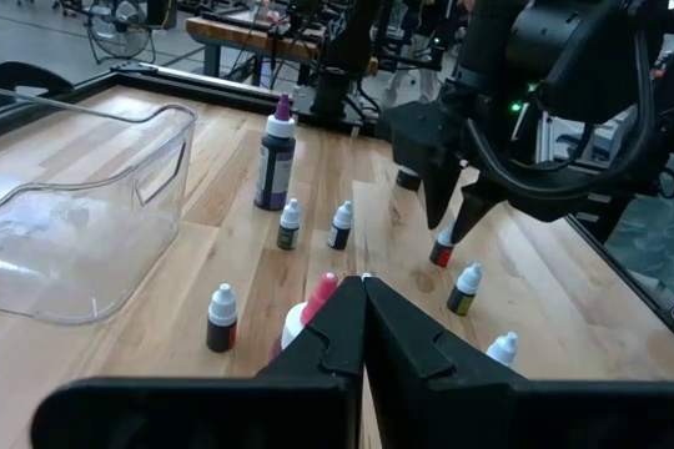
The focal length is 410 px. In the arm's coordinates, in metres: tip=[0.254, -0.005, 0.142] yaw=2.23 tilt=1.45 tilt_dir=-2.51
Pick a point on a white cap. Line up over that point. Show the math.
White cap: pixel (224, 298)
Where the gripper would land: below the picture
Error right in the picture ≈ -0.060 m
Error up in the picture ≈ 0.112 m
Picture right, in the arm's axes = (cos(yaw), sin(yaw)) = (cos(2.23), sin(2.23)) = (-0.612, 0.790)
Picture up, in the arm's axes = (-sin(yaw), cos(yaw)) = (-0.790, -0.612)
Move = error right × picture right + error up × picture up = -0.060 × (-0.612, 0.790) + 0.112 × (-0.790, -0.612) = (-0.052, -0.116) m
Target = tip + move = (0.254, -0.005) + (-0.052, -0.116) = (0.202, -0.121) m
Length of the move = √((-0.052)² + (-0.116)²) = 0.127 m
Lined up already (within 0.02 m)? 0.127 ≥ 0.02, so no
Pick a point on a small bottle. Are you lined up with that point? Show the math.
Small bottle: pixel (462, 294)
Where the gripper would land: below the picture
Error right in the picture ≈ 0.121 m
Error up in the picture ≈ 0.186 m
Picture right, in the arm's axes = (cos(yaw), sin(yaw)) = (cos(2.23), sin(2.23)) = (-0.612, 0.790)
Picture up, in the arm's axes = (-sin(yaw), cos(yaw)) = (-0.790, -0.612)
Move = error right × picture right + error up × picture up = 0.121 × (-0.612, 0.790) + 0.186 × (-0.790, -0.612) = (-0.221, -0.018) m
Target = tip + move = (0.254, -0.005) + (-0.221, -0.018) = (0.033, -0.023) m
Length of the move = √((-0.221)² + (-0.018)²) = 0.222 m
Lined up (within 0.02 m)? 0.222 ≥ 0.02, so no
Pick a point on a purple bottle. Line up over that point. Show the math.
Purple bottle: pixel (276, 151)
Where the gripper would land: below the picture
Error right in the picture ≈ -0.055 m
Error up in the picture ≈ 0.300 m
Picture right, in the arm's axes = (cos(yaw), sin(yaw)) = (cos(2.23), sin(2.23)) = (-0.612, 0.790)
Picture up, in the arm's axes = (-sin(yaw), cos(yaw)) = (-0.790, -0.612)
Move = error right × picture right + error up × picture up = -0.055 × (-0.612, 0.790) + 0.300 × (-0.790, -0.612) = (-0.203, -0.227) m
Target = tip + move = (0.254, -0.005) + (-0.203, -0.227) = (0.051, -0.232) m
Length of the move = √((-0.203)² + (-0.227)²) = 0.305 m
Lined up already (within 0.02 m)? 0.305 ≥ 0.02, so no
